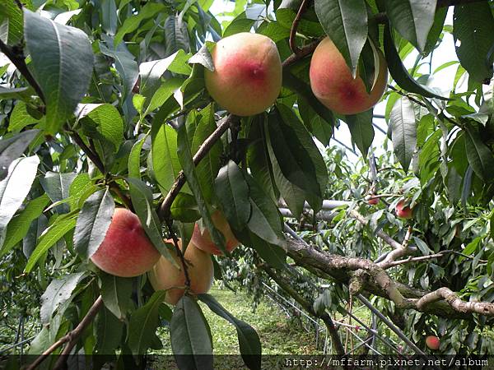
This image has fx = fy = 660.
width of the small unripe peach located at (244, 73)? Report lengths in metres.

around 0.073 m

